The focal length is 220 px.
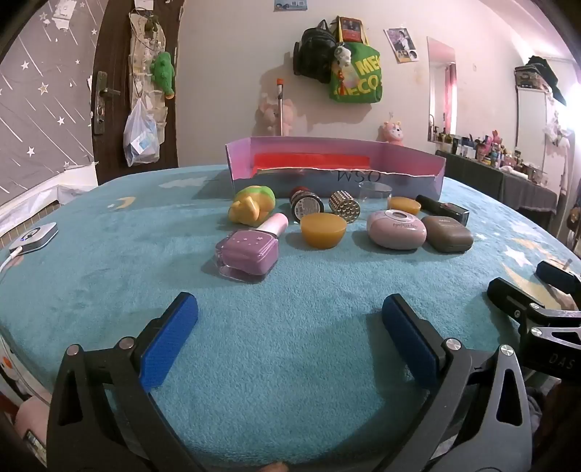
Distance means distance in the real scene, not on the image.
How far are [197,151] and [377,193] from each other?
1.384 metres

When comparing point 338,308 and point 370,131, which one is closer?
point 338,308

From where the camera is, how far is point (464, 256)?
0.503 ft

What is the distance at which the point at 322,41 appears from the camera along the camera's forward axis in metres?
0.842

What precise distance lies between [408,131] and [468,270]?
5.013 ft

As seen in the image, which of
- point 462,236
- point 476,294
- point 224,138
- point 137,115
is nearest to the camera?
point 476,294

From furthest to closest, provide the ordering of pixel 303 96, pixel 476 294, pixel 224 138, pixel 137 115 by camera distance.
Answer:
pixel 224 138 > pixel 303 96 > pixel 137 115 > pixel 476 294

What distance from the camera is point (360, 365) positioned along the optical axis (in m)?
0.081

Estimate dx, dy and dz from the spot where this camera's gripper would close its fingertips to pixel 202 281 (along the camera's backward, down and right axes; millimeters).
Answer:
(-1, -3, -54)

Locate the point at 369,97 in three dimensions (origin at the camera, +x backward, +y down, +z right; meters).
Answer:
(-1.074, -0.778, 0.474)

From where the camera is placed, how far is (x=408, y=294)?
0.392 feet

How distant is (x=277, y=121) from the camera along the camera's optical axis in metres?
1.159

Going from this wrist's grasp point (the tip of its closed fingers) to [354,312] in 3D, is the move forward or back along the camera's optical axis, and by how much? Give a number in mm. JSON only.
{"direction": "back", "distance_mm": 20}

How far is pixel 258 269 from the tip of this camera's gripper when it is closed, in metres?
0.022

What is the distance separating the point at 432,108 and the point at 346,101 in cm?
71.8

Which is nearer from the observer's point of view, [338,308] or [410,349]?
[410,349]

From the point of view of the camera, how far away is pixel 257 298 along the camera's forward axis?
121 millimetres

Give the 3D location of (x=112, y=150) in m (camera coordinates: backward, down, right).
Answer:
(-0.650, -0.325, -0.710)

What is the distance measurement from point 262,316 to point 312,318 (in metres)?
0.025

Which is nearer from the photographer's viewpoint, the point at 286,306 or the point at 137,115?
the point at 286,306

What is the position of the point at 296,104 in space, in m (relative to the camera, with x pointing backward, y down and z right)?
(-1.212, -0.774, 0.049)

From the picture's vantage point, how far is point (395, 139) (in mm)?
1229

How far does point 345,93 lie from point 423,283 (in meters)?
1.246

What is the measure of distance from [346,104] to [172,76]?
1.038 meters

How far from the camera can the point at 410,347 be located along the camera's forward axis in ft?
0.234

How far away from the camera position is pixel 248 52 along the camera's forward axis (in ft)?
3.406

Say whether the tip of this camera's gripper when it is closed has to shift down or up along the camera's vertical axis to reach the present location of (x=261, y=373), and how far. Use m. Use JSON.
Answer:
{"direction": "down", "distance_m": 0.024}
